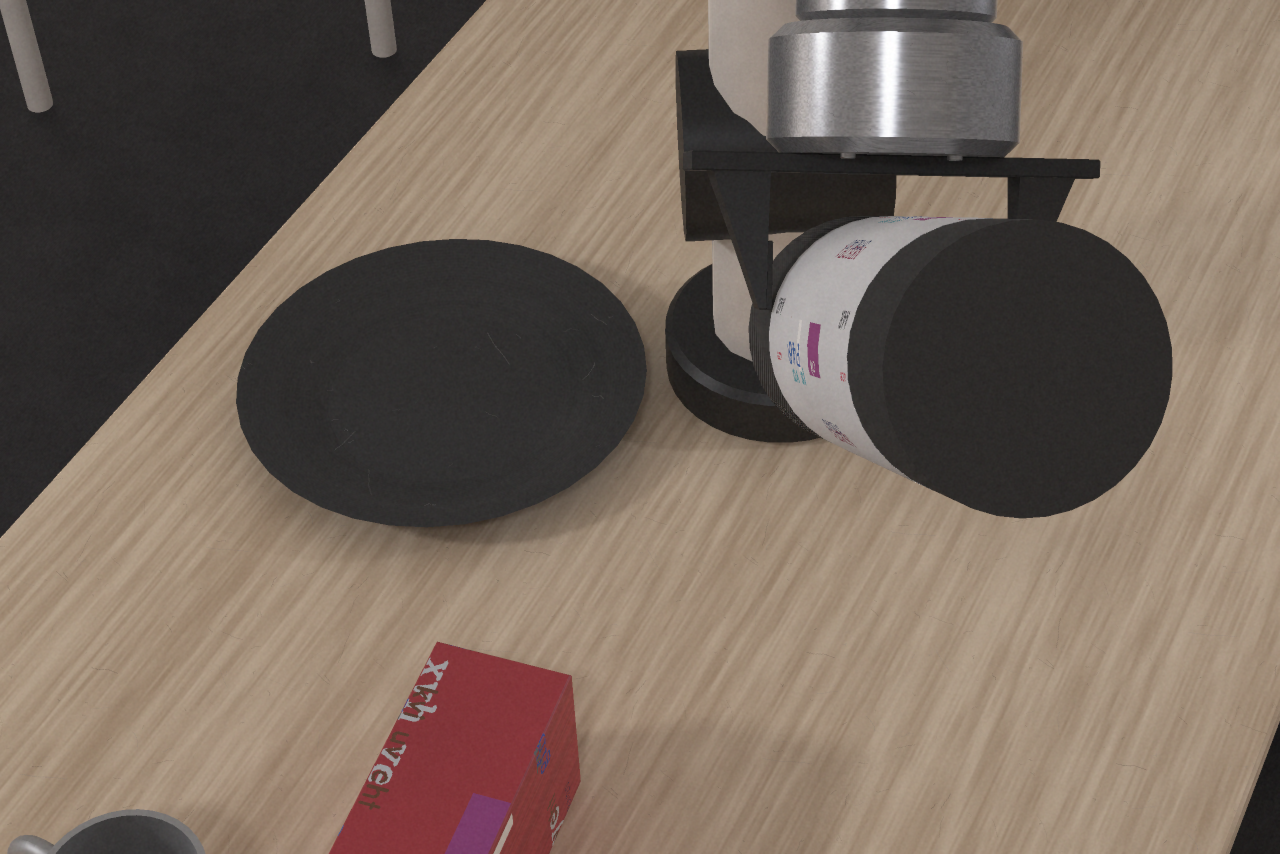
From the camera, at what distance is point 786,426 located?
1.203m

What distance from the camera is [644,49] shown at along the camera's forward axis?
4.788 ft

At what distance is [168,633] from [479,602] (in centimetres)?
15.3

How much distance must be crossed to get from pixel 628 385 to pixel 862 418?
607mm

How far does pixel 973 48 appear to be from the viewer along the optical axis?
695 mm

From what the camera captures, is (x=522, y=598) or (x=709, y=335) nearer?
(x=522, y=598)

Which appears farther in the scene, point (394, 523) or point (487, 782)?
point (394, 523)

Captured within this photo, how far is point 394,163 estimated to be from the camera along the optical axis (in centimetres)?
138.9

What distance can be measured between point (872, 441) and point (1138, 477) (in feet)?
1.963

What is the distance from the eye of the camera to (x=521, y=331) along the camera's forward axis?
1.276 m

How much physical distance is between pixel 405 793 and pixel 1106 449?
1.509 ft

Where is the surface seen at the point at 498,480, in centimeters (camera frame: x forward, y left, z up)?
(119.3, 7.3, -2.7)

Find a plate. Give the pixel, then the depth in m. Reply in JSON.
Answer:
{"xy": [441, 383], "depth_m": 1.250}

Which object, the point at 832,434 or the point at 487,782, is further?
the point at 487,782

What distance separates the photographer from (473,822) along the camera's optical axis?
0.961 meters

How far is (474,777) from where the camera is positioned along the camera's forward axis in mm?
976

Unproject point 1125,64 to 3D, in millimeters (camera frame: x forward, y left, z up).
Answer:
(1433, -299, 223)

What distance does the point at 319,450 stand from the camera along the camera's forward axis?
121.1 centimetres
